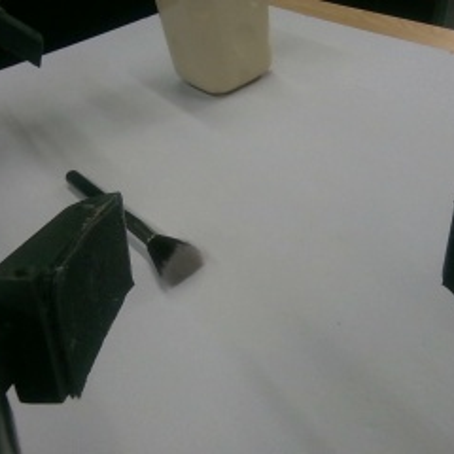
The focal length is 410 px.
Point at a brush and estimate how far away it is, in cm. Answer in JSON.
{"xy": [142, 233], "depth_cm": 25.4}
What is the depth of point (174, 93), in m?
0.412
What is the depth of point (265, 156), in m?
0.315
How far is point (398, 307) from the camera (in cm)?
20.6
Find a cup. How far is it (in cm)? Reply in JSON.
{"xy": [218, 38], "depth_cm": 35.4}
